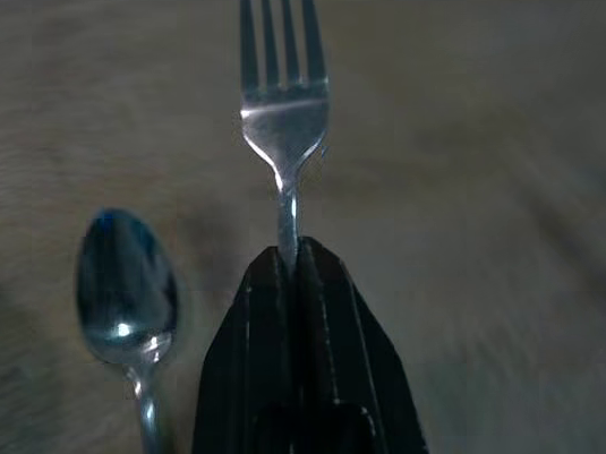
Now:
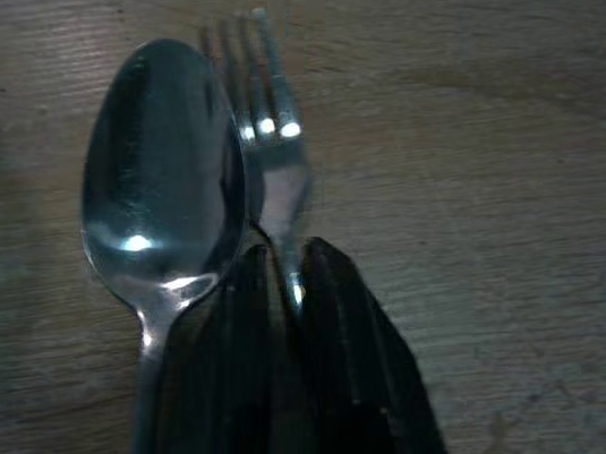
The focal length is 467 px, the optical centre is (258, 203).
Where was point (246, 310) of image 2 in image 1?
on the gripper
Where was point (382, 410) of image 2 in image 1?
on the gripper
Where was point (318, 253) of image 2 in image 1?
on the gripper
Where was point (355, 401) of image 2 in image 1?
on the gripper
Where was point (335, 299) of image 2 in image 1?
on the gripper
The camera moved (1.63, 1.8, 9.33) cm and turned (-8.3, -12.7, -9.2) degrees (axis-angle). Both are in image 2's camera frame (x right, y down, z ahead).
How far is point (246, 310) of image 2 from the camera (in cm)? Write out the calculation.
Same point in image 1: it moves with the camera, so can't triangulate
Depth ~ 8.1 cm
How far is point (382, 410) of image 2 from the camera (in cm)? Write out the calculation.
Same point in image 1: it moves with the camera, so can't triangulate
Depth ~ 6.0 cm
